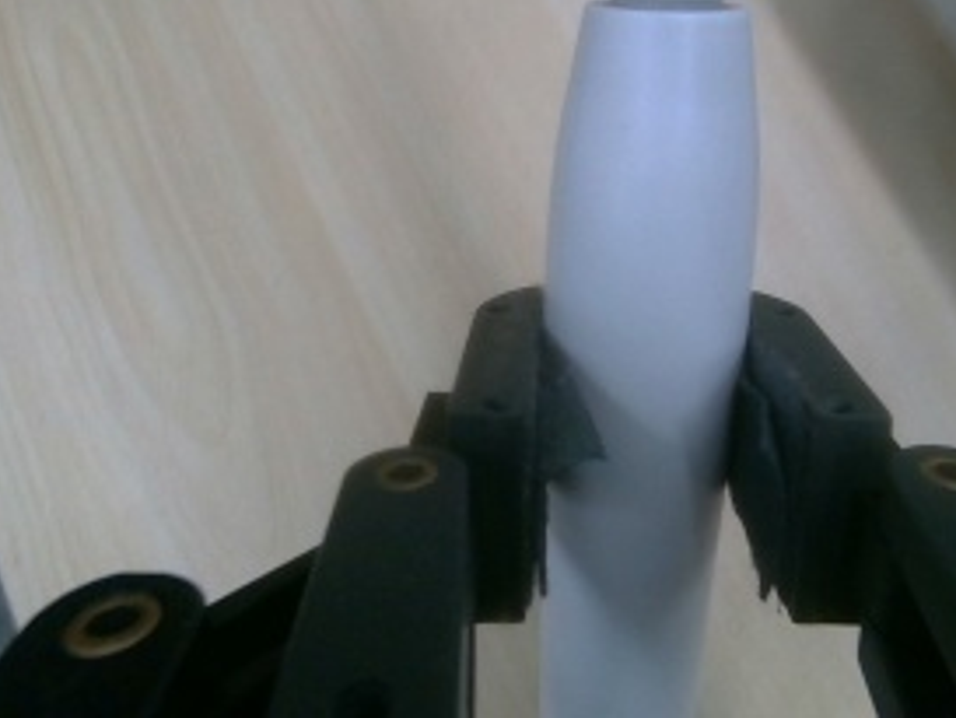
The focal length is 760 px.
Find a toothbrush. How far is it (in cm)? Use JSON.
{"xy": [660, 141], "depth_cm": 7.9}
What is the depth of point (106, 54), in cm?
21.4
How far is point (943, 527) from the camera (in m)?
0.06
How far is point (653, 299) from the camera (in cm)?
8.3
